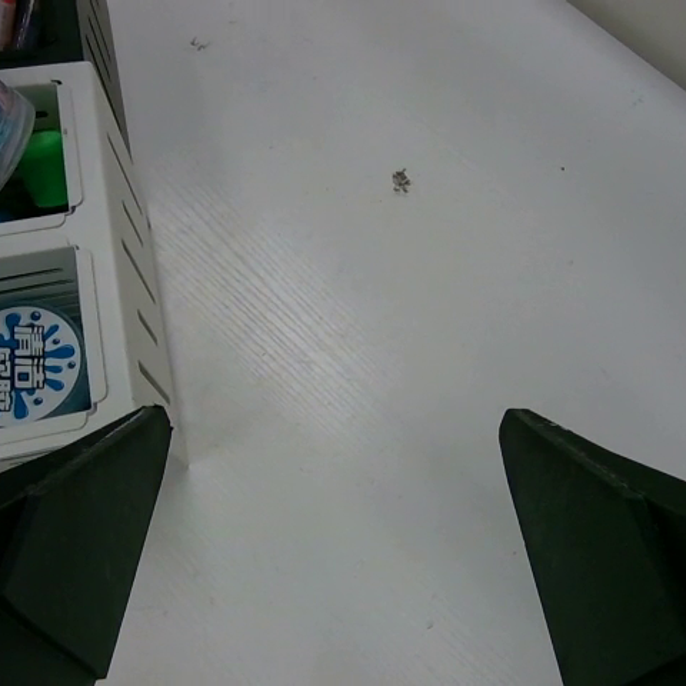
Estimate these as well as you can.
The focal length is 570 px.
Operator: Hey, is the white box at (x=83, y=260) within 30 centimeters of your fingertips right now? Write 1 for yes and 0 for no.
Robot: 1
